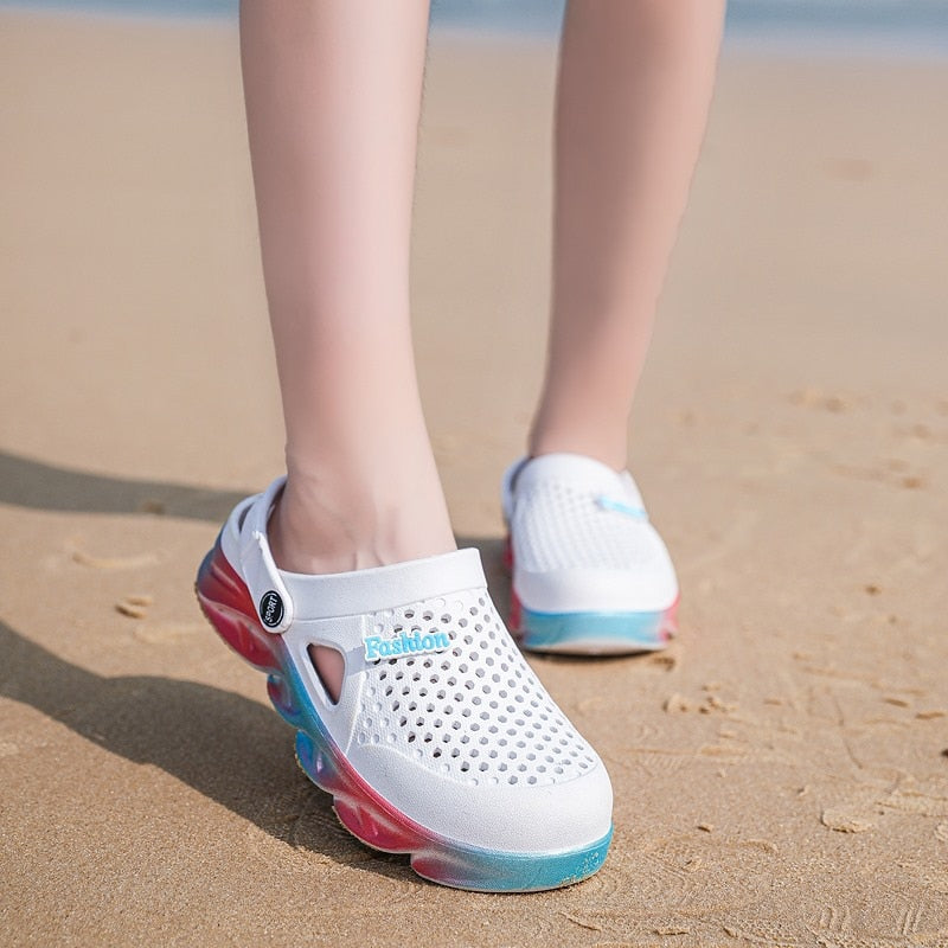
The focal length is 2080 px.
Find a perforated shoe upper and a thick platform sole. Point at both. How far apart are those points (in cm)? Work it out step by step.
Perforated shoe upper: at (435, 697), depth ≈ 91.6 cm
Thick platform sole: at (352, 786), depth ≈ 91.0 cm
Difference in the image plane ≈ 5.3 cm
Depth difference = 91.6 − 91.0 = 0.6 cm
Straight-line distance = √(difference in the image plane² + depth difference²) = √(5.3² + 0.6²) = 5.3 cm
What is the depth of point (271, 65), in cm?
91.5
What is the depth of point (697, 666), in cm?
114.8
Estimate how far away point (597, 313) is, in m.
1.239
